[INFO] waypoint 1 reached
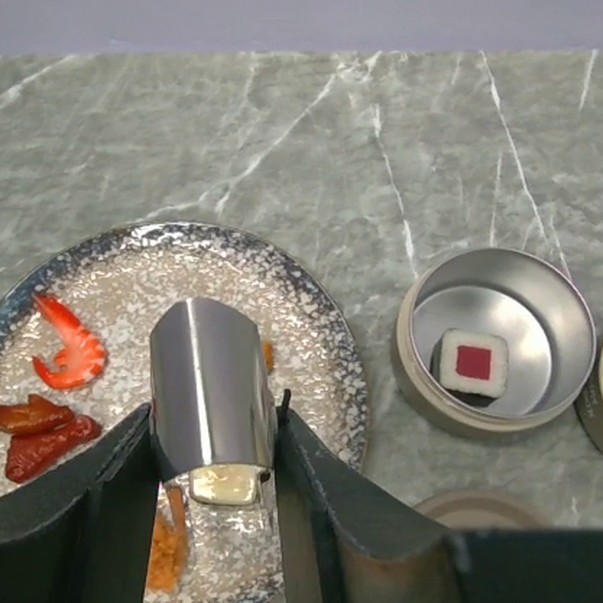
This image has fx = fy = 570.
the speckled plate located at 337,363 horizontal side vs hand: right
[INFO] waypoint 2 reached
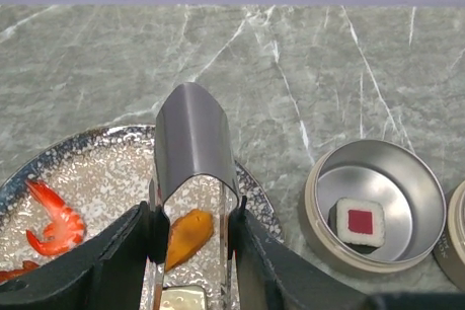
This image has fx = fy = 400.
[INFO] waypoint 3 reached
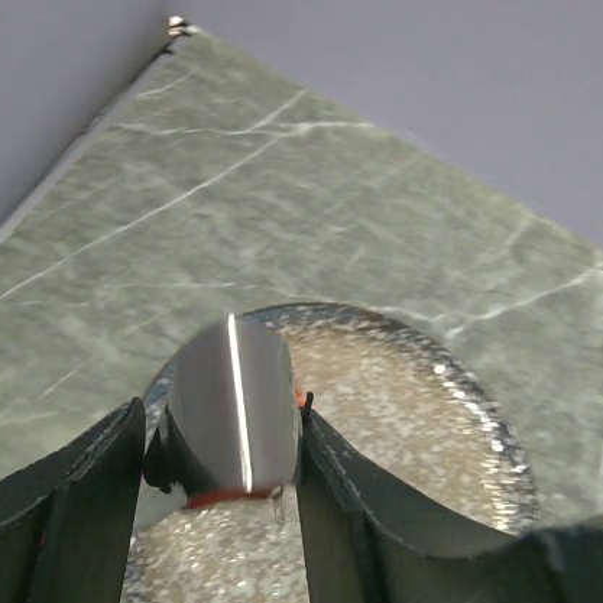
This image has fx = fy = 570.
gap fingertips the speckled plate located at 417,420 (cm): 28
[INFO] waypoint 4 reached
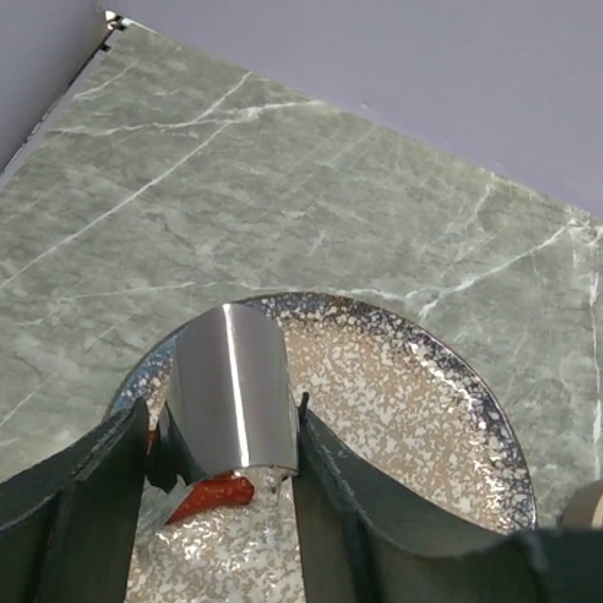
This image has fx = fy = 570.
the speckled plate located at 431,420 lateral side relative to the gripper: right
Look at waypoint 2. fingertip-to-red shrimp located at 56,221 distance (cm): 24
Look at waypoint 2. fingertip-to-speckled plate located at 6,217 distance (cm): 27
